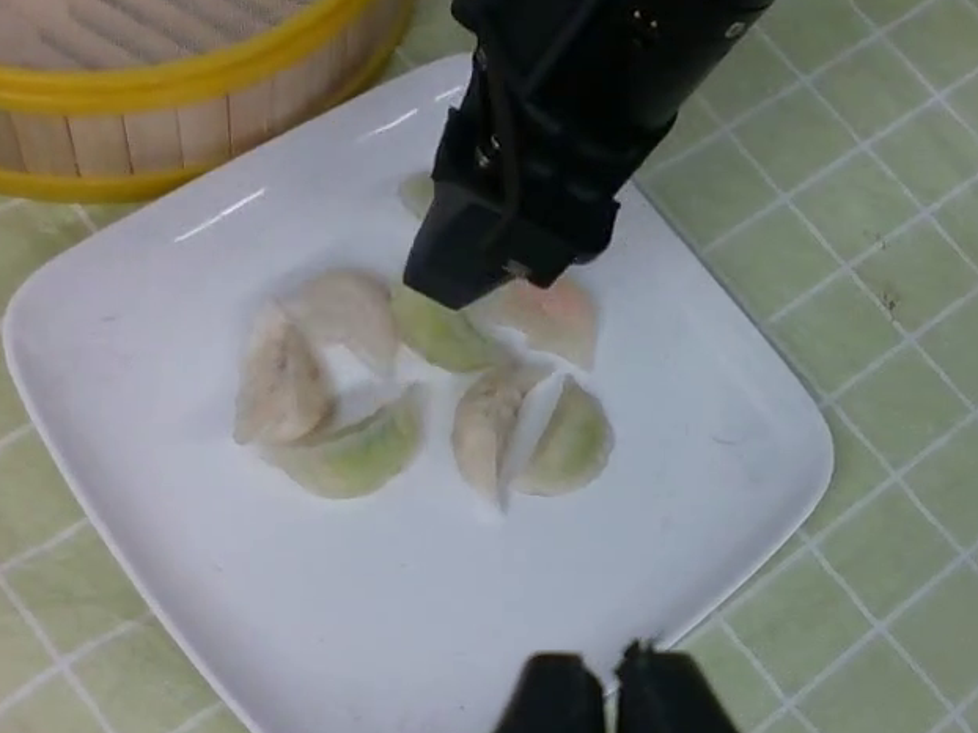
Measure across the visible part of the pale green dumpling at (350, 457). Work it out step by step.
Physical size ≈ 4.9 cm
Opposite edges: (296, 482), (422, 425)
Size in the image = √((422 - 296)² + (482 - 425)²) = 138 px
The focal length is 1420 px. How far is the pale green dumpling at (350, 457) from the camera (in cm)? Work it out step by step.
Depth = focal length × physical size / size in the image = 1420 × 4.9 / 138 = 50.4 cm
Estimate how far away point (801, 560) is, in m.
0.529
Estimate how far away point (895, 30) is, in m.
0.639
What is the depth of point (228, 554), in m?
0.481
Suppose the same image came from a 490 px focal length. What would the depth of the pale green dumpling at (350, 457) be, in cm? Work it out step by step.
Depth = focal length × physical size / size in the image = 490 × 4.9 / 138 = 17.4 cm
